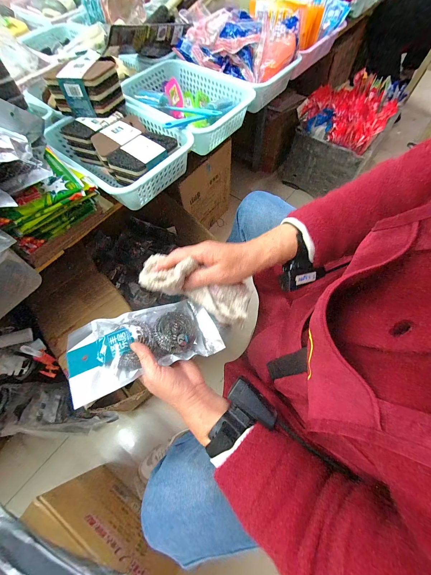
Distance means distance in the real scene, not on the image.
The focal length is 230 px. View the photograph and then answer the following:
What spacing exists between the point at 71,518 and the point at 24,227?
21.77 inches

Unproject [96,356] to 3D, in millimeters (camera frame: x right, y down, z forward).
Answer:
(-166, 96, 326)

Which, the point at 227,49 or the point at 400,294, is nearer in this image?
the point at 400,294

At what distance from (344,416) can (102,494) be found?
26.45 inches

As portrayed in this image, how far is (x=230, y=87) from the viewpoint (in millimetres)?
596

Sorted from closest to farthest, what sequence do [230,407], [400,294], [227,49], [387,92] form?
[400,294]
[230,407]
[227,49]
[387,92]

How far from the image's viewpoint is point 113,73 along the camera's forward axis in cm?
50.1

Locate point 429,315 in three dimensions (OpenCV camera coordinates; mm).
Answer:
(156, 21, 170)

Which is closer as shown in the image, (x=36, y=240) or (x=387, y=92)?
(x=36, y=240)

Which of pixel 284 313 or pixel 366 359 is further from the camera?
pixel 284 313

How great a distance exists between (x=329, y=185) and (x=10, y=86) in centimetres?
110.8

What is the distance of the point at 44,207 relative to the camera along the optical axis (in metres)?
0.386

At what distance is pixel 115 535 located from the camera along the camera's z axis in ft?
1.601

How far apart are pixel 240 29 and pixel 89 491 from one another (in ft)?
3.933

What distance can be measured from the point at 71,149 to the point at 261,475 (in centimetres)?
74.0

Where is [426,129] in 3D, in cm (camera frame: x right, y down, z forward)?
(117.7, -88.3, 129.5)

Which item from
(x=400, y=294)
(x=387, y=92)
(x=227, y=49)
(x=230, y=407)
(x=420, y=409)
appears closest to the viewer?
(x=420, y=409)

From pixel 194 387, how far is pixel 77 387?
0.152 metres

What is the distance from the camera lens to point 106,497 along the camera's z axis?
1.891 feet

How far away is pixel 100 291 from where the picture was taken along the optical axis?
0.570m

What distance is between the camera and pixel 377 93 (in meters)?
0.931

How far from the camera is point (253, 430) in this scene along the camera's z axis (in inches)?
11.32

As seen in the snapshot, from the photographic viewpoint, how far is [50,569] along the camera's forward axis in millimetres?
368
